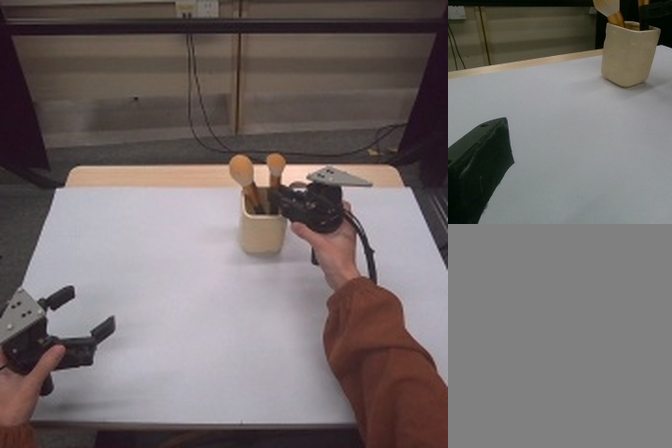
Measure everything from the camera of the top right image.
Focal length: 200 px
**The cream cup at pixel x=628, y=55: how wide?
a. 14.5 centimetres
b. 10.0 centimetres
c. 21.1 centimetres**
b. 10.0 centimetres

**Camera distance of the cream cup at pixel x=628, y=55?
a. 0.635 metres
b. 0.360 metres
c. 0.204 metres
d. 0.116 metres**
b. 0.360 metres

